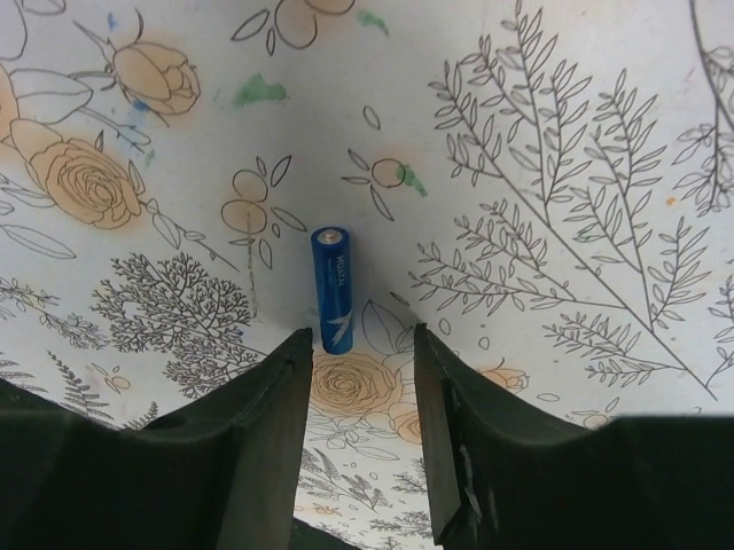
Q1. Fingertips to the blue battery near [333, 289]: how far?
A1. around 2.7 centimeters

